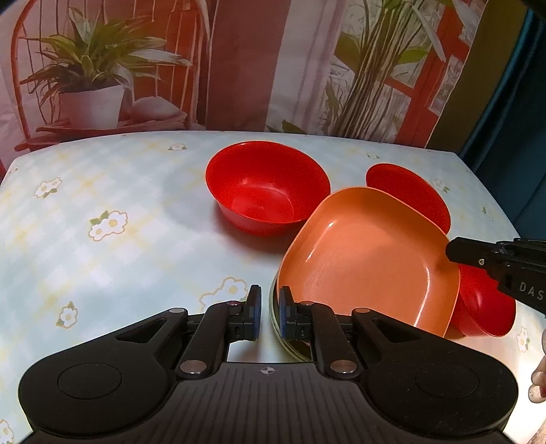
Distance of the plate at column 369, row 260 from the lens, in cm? Approx. 19.8 centimetres.
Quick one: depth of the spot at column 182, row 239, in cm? Approx. 23.5 centimetres.
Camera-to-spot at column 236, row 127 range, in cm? Approx. 45.9 centimetres.
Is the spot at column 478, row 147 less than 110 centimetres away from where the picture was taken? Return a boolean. True
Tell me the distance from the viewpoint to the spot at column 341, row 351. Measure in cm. Approx. 6.6 centimetres.
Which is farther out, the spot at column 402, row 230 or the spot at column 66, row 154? The spot at column 66, row 154.
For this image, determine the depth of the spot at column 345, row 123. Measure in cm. Approx. 47.2 centimetres.
